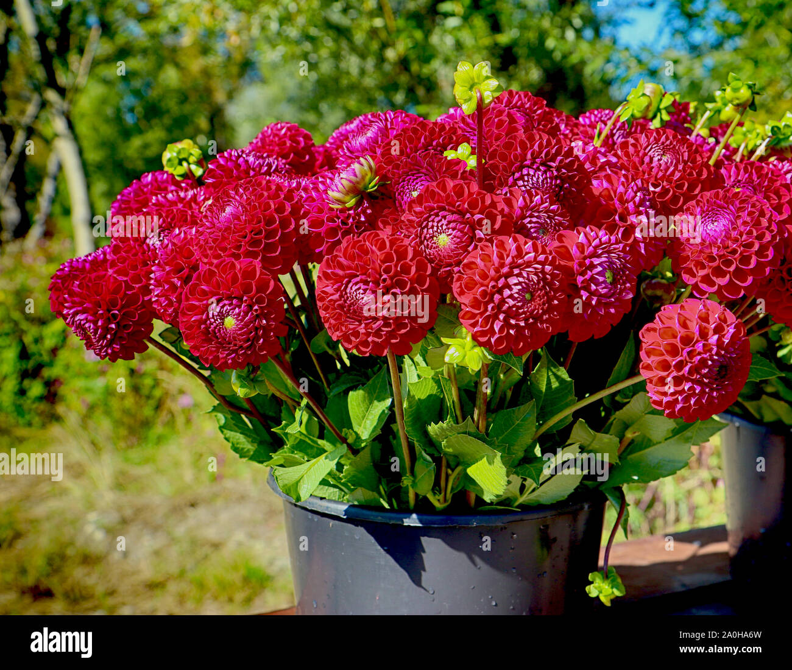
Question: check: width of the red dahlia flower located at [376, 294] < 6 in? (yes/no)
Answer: Yes.

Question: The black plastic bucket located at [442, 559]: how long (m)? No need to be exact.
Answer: 0.26 m, roughly.

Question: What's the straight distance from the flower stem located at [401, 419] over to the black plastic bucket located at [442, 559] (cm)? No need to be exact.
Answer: 13 cm

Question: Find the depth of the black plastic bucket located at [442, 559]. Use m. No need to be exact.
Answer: Roughly 0.86 m from the viewpoint.

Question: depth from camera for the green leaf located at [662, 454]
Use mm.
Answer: I'd estimate 901 mm.

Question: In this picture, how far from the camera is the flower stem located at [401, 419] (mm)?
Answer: Roughly 845 mm from the viewpoint.

